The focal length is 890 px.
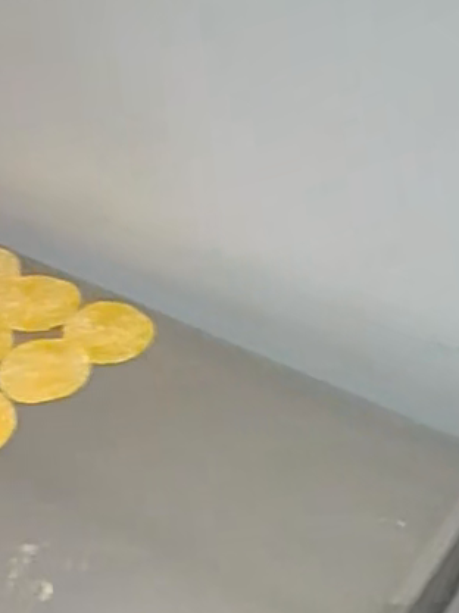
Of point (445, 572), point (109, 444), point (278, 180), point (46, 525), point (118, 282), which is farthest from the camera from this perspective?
point (118, 282)

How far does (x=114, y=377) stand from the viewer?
30.74 inches

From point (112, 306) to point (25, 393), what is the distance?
0.135m

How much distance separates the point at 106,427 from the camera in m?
0.730

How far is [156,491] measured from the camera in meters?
0.684

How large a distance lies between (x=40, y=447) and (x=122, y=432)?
6.9cm

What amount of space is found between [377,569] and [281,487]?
0.098 meters

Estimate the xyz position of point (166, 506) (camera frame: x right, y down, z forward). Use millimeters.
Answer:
(-47, 154, 677)

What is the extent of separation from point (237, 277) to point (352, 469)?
23.5cm

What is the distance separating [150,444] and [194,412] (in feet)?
0.181

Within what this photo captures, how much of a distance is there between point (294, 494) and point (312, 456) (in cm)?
4.2

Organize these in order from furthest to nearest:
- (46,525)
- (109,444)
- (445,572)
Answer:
(109,444)
(46,525)
(445,572)

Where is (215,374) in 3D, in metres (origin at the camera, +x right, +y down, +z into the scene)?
(-0.012, 0.060, 0.799)

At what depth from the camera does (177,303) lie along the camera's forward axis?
2.856 feet

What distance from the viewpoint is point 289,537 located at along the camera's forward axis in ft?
2.146

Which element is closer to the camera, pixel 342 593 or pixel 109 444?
pixel 342 593

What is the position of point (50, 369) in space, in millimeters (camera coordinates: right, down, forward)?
(-157, 55, 778)

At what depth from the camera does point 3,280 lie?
88.0cm

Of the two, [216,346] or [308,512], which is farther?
[216,346]

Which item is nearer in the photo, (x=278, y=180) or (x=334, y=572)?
(x=334, y=572)

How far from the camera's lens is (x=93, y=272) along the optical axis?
34.94 inches

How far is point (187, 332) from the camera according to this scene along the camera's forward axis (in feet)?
2.802

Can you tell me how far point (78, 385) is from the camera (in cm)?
76.2
